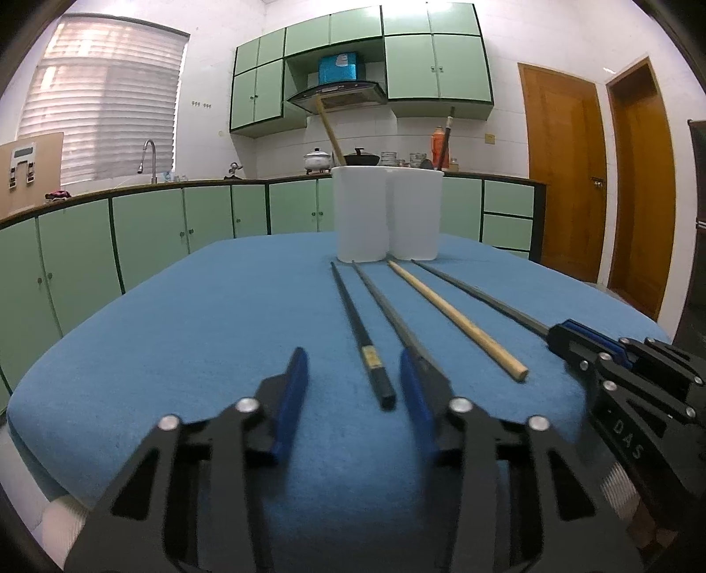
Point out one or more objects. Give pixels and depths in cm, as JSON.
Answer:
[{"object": "black chopstick", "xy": [359, 331], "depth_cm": 16.2}, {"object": "white two-compartment holder", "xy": [385, 213], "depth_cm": 34.2}, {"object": "wooden chopstick", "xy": [458, 320], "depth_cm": 17.3}, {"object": "blue table", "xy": [198, 318], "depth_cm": 18.7}]

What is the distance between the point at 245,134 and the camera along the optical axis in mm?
2301

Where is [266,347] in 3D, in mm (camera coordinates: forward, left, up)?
(152, 52, -34)

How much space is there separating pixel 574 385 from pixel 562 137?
2.72 metres

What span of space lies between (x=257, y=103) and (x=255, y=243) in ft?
7.52

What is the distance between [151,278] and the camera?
30.4 cm

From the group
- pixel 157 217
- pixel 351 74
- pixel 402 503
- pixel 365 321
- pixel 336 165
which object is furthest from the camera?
pixel 336 165

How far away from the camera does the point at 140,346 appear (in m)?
0.14

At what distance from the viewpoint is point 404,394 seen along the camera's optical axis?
0.362 ft

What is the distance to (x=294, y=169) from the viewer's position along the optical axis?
2.52 metres

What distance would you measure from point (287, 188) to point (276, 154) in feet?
2.78

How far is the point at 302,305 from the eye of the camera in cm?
21.1

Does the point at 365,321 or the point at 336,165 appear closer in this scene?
the point at 365,321

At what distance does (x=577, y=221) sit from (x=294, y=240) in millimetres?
2583

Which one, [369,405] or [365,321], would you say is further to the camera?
[365,321]

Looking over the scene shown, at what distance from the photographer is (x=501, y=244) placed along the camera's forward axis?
1.65 meters

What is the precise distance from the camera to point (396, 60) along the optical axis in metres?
1.49

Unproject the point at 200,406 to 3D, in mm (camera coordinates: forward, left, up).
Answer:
(100, 70, -52)
